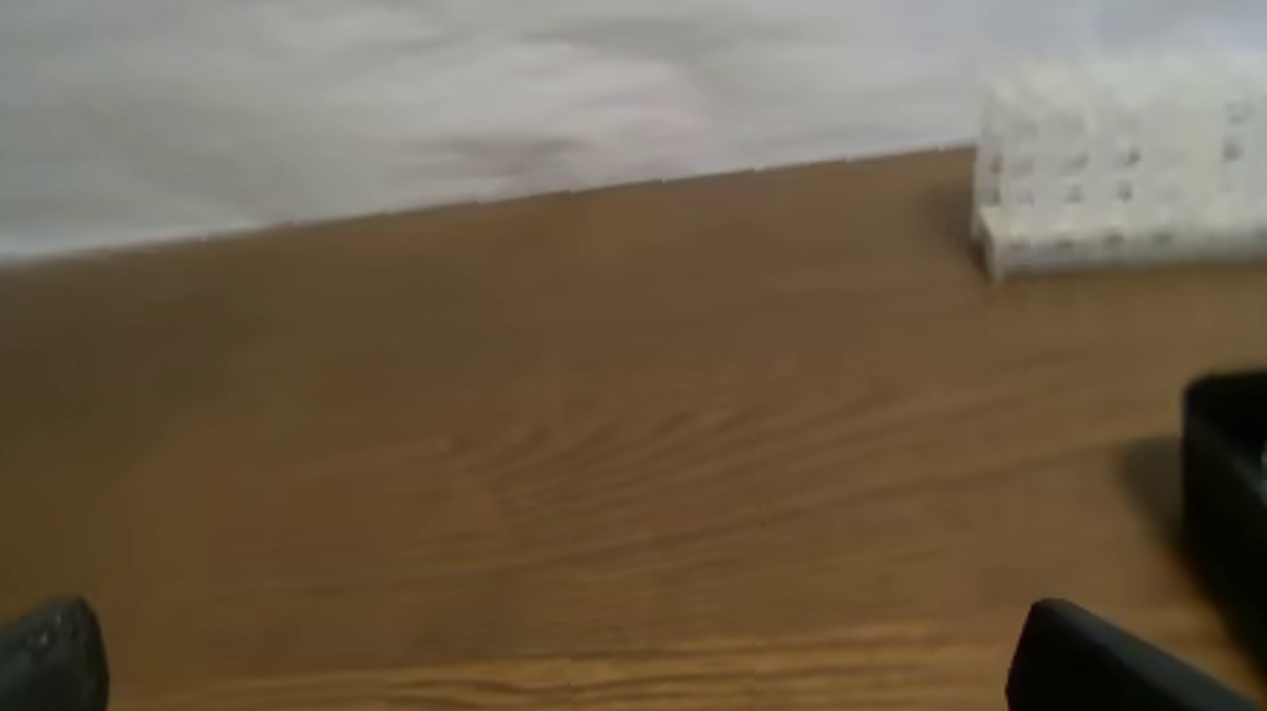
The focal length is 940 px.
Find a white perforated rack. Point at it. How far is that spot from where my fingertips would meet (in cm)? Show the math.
Where the fingertips would meet: at (552, 658), depth ≈ 9.6 cm
White perforated rack: at (1161, 156), depth ≈ 42.6 cm
Forward = object depth − fingertip depth = 42.6 − 9.6 = 33.0 cm
Right of the fingertips ≈ 28.1 cm
Down from the fingertips ≈ -10.8 cm
Total distance = √(forward² + right² + down²) = √(33.0² + 28.1² + (-10.8)²) = 44.7 cm
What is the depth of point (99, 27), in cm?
59.0
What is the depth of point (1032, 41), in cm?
58.2
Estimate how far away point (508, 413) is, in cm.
43.5
